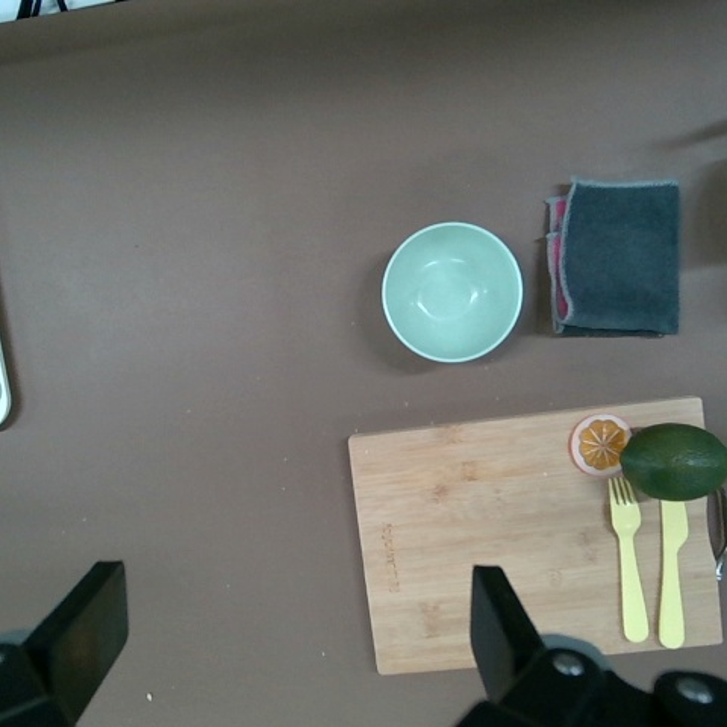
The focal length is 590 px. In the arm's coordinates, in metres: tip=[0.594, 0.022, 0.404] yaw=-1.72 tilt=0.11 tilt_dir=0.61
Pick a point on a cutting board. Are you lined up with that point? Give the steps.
Cutting board: pixel (455, 499)
Going straight down, the gripper lands at: (360, 412)
Offset right in the image ≈ 0.088 m
Offset up in the image ≈ -0.082 m
Image right, in the arm's axes = (cos(yaw), sin(yaw)) = (cos(-1.72), sin(-1.72)) = (-0.149, -0.989)
Image up, in the arm's axes = (-sin(yaw), cos(yaw)) = (0.989, -0.149)
Move = offset right × image right + offset up × image up = 0.088 × (-0.149, -0.989) + (-0.082) × (0.989, -0.149) = (-0.094, -0.075) m
New position = tip + move = (0.594, 0.022) + (-0.094, -0.075) = (0.500, -0.053) m
Length of the move = √((-0.094)² + (-0.075)²) = 0.120 m
Lined up (within 0.02 m)? 0.120 ≥ 0.02, so no
